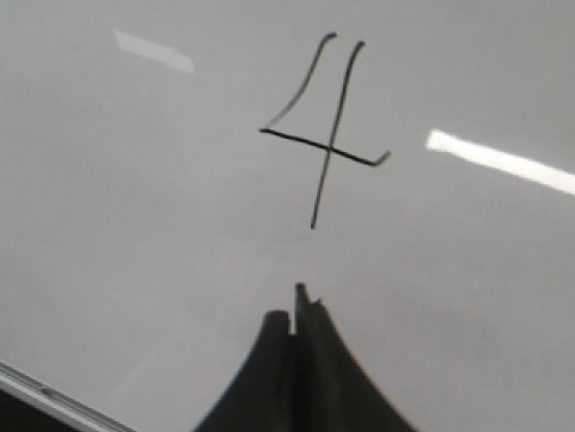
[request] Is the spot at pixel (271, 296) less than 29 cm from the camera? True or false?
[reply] False.
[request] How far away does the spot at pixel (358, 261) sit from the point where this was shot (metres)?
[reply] 0.364 m.
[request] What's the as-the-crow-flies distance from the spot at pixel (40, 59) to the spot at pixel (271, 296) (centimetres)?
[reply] 24.1 cm.
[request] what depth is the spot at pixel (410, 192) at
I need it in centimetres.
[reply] 35.3 cm.
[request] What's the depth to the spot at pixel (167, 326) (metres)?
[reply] 0.405 m.
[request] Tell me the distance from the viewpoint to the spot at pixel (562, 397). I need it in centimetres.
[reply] 33.2 cm.
